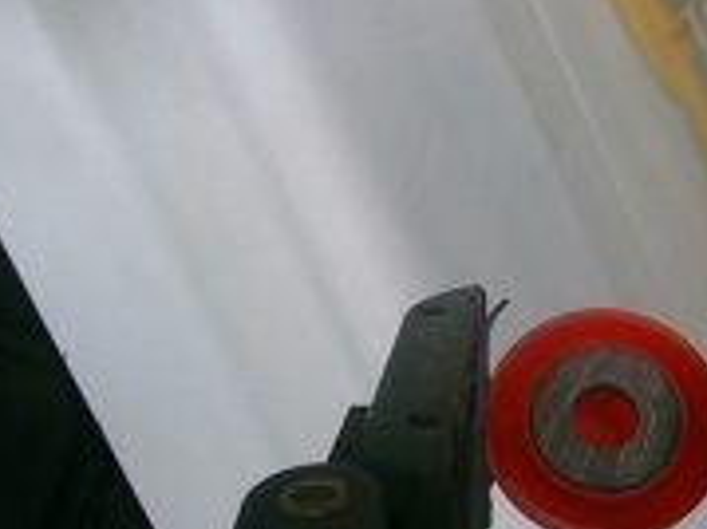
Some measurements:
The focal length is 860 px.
Operator: Estimate depth: the small red wheel at pixel (606, 424). Answer in mm.
Robot: ~88 mm.
Operator: Okay, the point at (187, 230) versus the point at (5, 325): which one's closer to the camera?
Robot: The point at (187, 230).
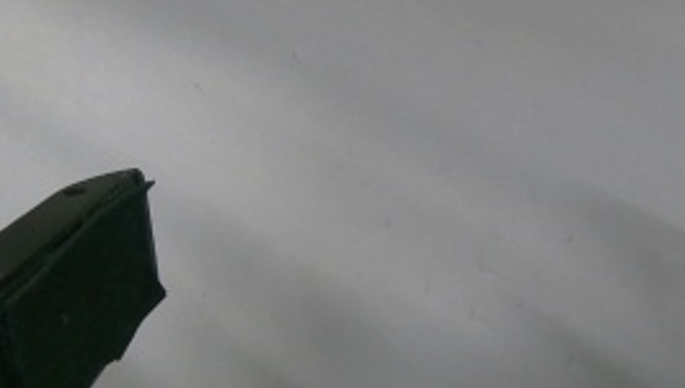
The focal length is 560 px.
Operator: Estimate depth: the point at (71, 151). Answer in mm.
Robot: ~152 mm.
Operator: Okay, the point at (569, 146) versus the point at (109, 102): which one's closer to the camera?
Robot: The point at (569, 146).
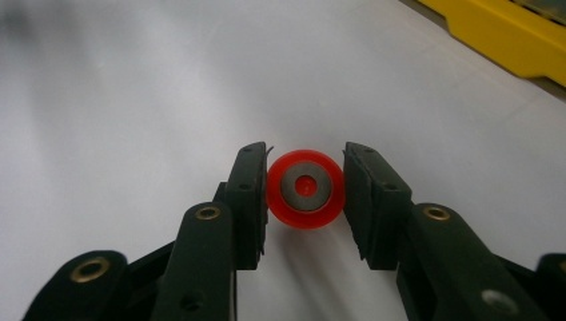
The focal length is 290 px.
Operator: Estimate depth: the point at (319, 68). Answer in mm.
Robot: ~172 mm.
Operator: Okay, the small red disc at pixel (305, 187) versus the point at (298, 16): which one's closer to the camera?
Robot: The small red disc at pixel (305, 187).
